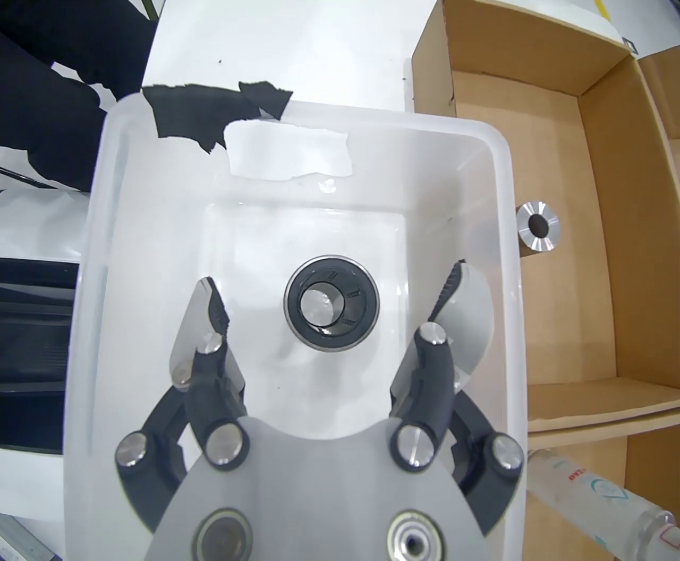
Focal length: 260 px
1. what is distance of point <519, 169> to the camera
In meters, please.
Approximately 0.236 m.
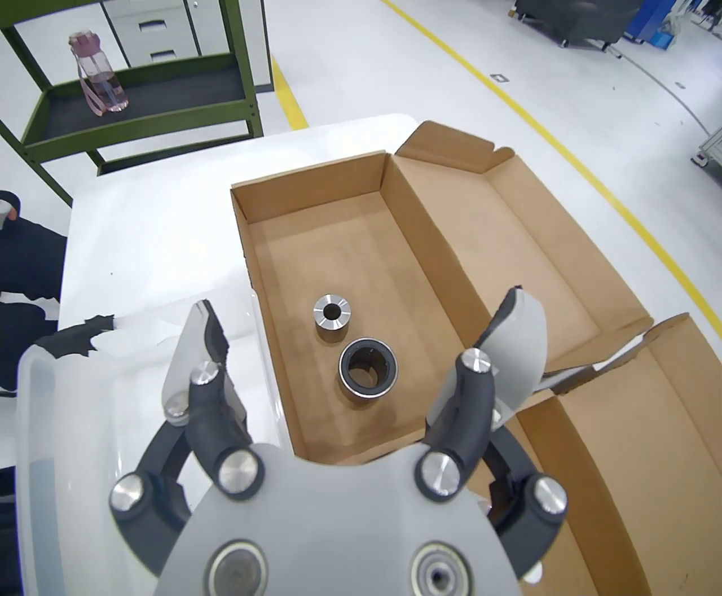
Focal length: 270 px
2. what is distance of the silver bushing @ <333, 314> to the camera
In meters, please.
Approximately 0.283 m.
